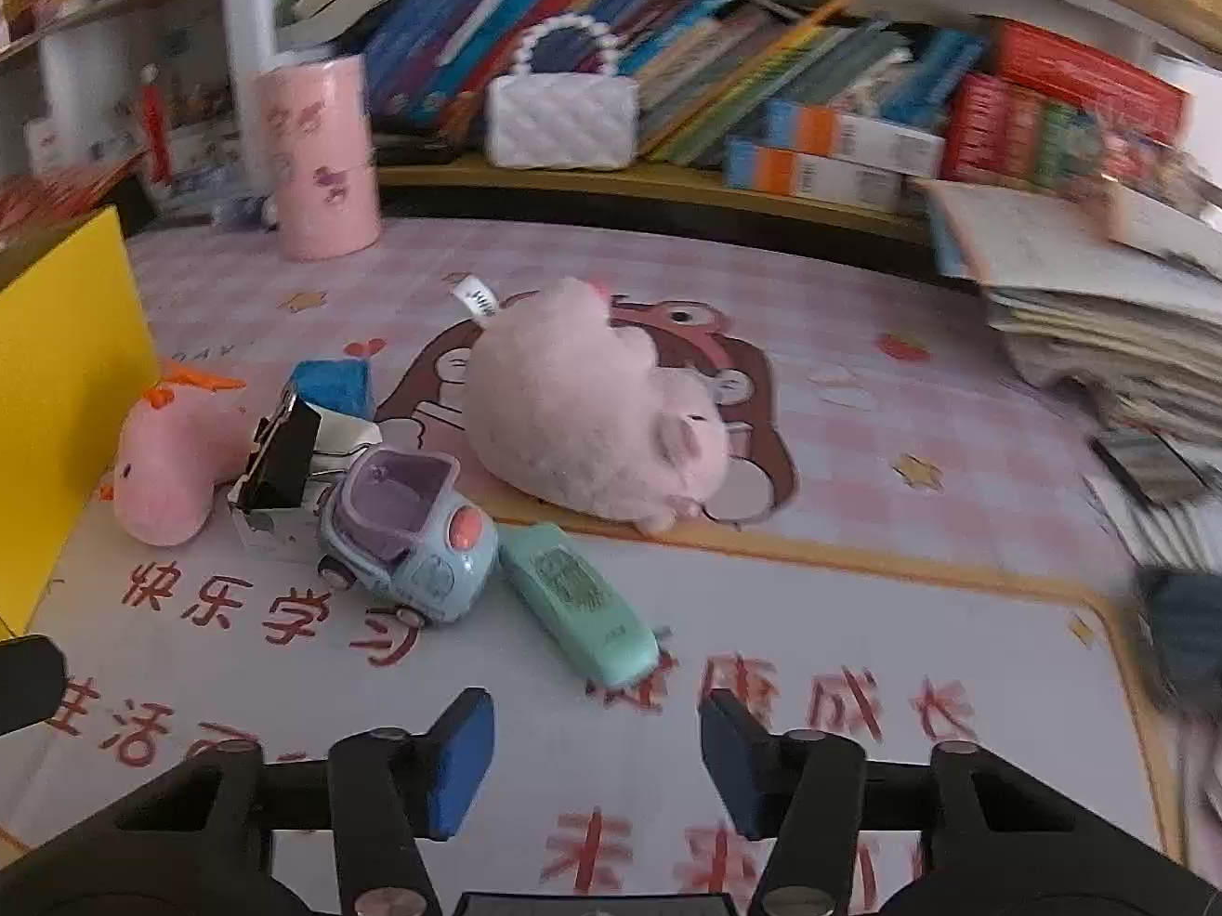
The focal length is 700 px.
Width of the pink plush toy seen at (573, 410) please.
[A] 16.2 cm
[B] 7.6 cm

B

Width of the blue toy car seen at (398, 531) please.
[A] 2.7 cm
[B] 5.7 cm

B

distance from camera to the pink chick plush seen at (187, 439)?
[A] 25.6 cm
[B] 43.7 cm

A

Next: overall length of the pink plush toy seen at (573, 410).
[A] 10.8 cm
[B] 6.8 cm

A

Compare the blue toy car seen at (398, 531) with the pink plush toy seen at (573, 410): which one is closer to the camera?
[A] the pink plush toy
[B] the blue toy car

B

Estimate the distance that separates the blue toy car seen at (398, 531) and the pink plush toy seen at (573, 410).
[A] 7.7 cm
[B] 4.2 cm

A

